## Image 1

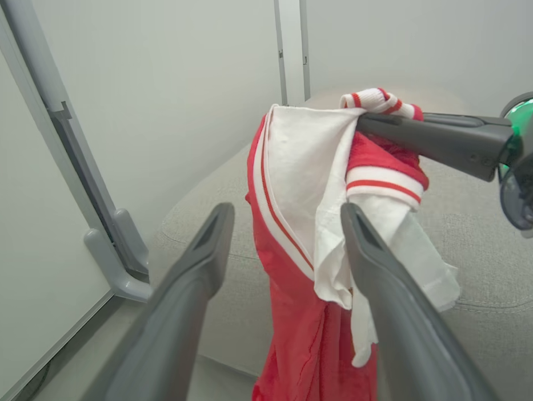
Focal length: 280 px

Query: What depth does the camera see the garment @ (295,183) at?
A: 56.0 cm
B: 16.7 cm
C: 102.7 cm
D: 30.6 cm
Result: B
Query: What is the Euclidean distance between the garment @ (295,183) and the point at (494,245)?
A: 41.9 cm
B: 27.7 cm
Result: B
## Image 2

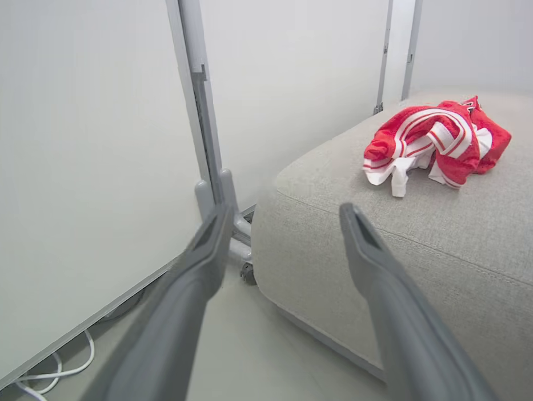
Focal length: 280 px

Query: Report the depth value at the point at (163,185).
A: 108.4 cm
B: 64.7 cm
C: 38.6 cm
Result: B
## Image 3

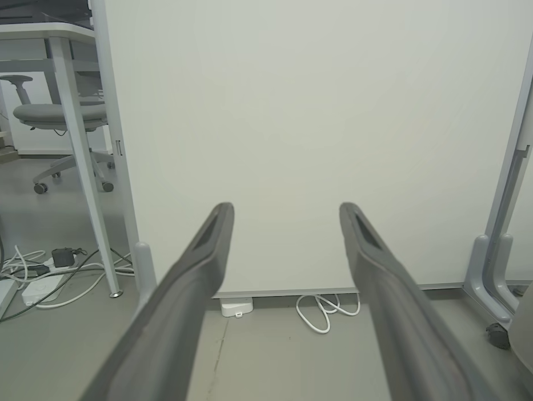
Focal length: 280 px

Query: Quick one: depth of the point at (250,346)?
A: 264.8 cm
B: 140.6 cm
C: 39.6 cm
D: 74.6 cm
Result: D
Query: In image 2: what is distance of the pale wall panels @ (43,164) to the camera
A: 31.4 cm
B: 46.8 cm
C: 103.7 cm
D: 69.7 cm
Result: B
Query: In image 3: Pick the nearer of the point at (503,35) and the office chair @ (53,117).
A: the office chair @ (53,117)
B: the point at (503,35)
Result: B
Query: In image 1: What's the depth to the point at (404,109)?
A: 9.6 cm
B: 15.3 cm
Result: B
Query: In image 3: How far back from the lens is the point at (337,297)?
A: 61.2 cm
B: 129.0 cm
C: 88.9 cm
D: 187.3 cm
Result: C
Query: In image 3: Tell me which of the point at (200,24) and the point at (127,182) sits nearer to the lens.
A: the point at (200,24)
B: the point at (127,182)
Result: A
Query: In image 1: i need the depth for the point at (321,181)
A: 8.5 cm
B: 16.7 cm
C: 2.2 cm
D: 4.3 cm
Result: B
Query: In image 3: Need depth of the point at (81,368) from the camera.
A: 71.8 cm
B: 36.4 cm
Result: A
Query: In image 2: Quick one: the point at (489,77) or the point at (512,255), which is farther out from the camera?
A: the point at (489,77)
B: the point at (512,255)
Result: A
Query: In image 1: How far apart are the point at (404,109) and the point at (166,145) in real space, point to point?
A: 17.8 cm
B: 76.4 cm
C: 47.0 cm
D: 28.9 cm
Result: B
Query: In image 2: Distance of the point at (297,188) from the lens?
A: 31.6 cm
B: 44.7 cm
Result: B
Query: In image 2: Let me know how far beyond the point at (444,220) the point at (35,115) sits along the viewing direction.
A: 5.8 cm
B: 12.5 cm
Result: B
